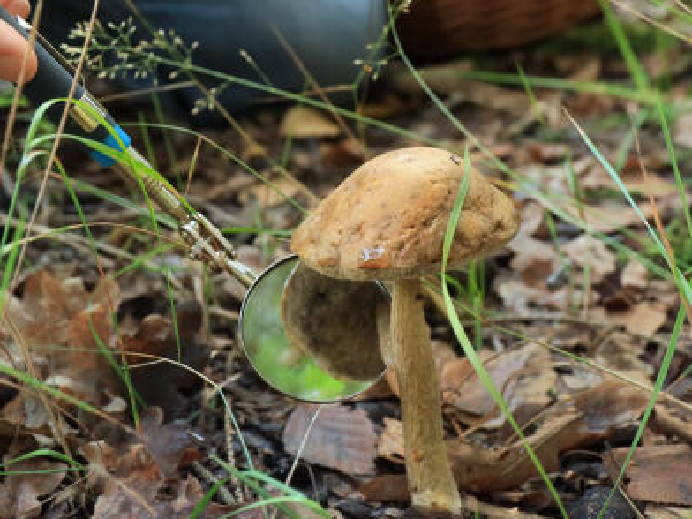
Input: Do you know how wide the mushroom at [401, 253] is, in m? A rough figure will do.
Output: ~0.07 m
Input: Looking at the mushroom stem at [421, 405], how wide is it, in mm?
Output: ~15 mm
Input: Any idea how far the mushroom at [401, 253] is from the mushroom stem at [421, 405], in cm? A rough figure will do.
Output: ~9 cm
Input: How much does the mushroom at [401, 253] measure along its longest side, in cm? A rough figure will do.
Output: ~12 cm
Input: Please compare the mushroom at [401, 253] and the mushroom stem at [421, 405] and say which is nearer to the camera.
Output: the mushroom
